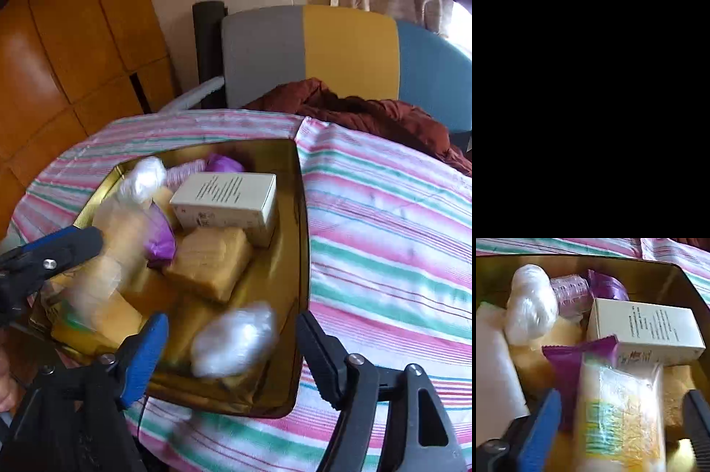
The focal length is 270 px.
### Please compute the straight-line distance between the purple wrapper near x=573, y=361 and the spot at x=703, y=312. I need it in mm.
Around 159 millimeters, point to point.

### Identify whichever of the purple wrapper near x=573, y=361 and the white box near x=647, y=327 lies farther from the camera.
The white box is more distant.

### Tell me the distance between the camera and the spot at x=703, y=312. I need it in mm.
Depth: 265 millimeters.

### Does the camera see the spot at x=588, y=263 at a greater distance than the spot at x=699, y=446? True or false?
true

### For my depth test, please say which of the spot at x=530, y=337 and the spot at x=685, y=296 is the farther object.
Farther: the spot at x=685, y=296

